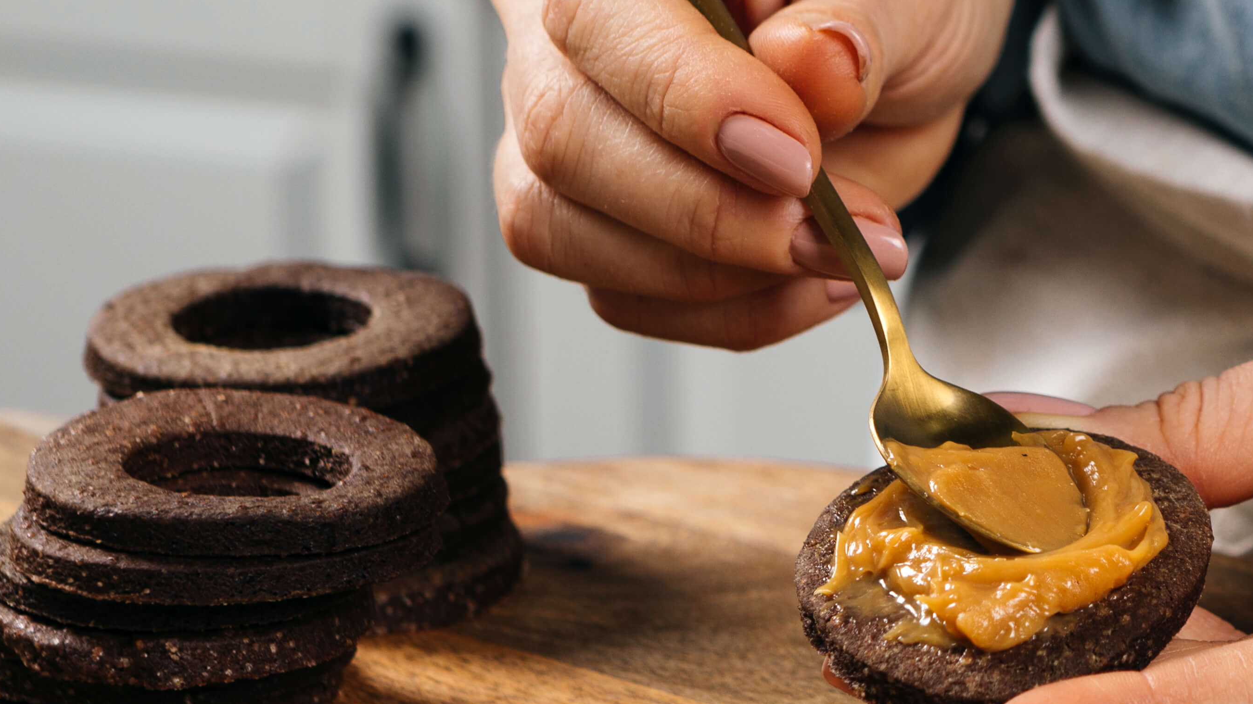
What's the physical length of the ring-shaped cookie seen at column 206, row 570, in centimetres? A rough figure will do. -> 7 centimetres
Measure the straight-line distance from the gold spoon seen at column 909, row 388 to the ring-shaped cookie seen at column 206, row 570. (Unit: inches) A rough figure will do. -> 5 inches
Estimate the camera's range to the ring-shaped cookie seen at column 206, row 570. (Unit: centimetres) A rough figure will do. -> 62 centimetres
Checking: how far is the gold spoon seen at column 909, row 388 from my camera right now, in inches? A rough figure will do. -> 26 inches
